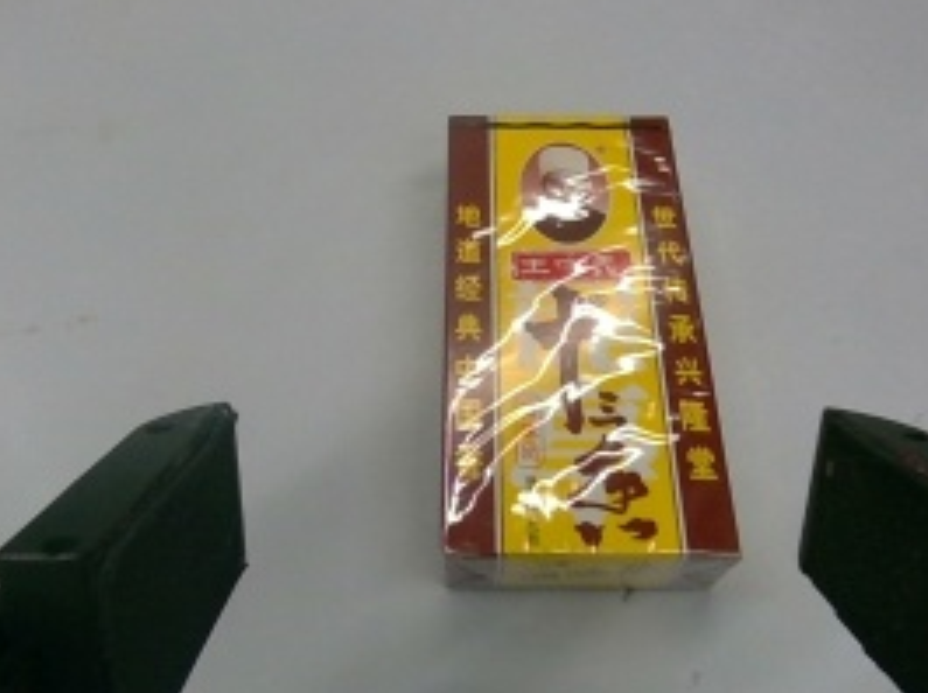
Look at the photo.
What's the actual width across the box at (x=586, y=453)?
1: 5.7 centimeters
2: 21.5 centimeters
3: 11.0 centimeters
1
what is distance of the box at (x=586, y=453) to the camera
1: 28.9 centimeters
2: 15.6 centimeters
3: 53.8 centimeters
2
